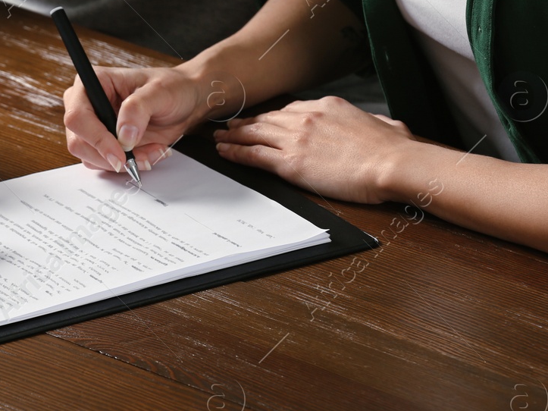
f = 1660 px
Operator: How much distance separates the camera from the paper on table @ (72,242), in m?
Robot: Approximately 0.980 m
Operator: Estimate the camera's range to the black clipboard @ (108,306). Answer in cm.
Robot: Approximately 92.9 cm
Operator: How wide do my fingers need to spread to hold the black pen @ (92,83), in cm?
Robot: Approximately 1.0 cm
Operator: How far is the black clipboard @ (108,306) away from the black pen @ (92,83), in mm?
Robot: Approximately 216 mm
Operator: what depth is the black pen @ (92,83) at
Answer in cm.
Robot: Approximately 109.4 cm
